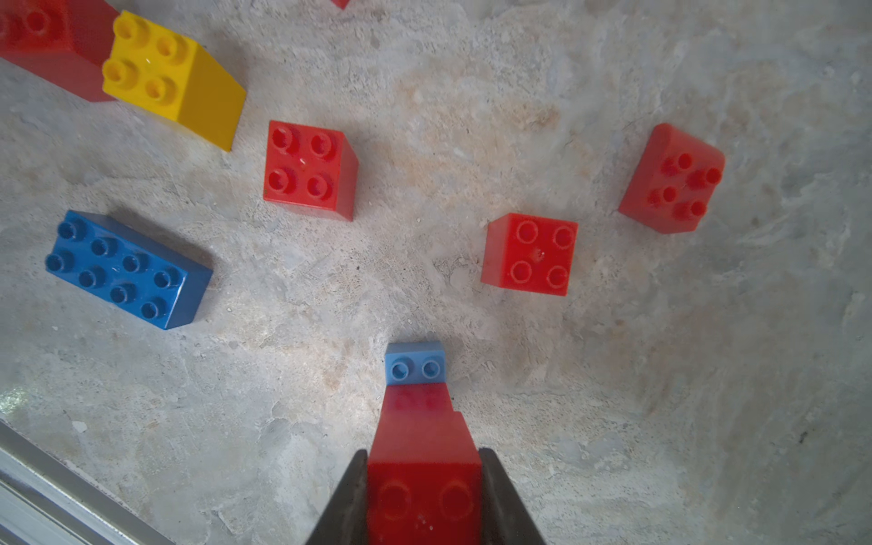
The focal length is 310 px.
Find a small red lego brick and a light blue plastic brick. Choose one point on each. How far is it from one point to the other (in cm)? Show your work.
Small red lego brick: pixel (679, 171), depth ≈ 15.1 cm
Light blue plastic brick: pixel (413, 360), depth ≈ 15.9 cm
Gap across the image ≈ 16.0 cm
Depth gap = 15.9 − 15.1 = 0.8 cm
Straight-line distance = √(gap across the image² + depth gap²) = √(16.0² + 0.8²) = 16.0 cm
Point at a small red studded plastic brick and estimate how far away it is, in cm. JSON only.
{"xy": [531, 245], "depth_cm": 13.6}
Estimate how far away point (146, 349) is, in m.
0.174
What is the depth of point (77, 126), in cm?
16.1
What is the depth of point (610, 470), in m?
0.189
